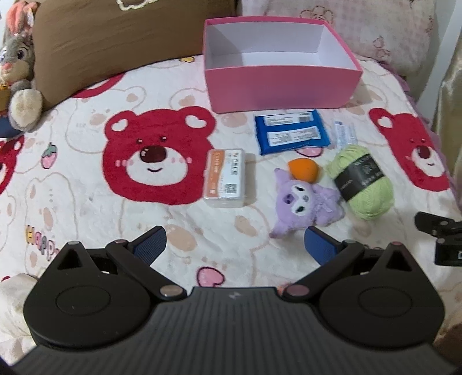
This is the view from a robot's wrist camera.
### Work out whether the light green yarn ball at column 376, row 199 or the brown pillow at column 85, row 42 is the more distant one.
the brown pillow

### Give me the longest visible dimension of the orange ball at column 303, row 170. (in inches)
2 inches

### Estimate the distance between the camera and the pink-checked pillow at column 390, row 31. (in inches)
15 inches

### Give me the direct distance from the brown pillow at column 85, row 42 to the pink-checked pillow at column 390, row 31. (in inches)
33 inches

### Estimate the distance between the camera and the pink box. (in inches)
13 inches

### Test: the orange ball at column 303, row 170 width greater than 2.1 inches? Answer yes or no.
no

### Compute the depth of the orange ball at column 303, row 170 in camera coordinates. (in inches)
13 inches

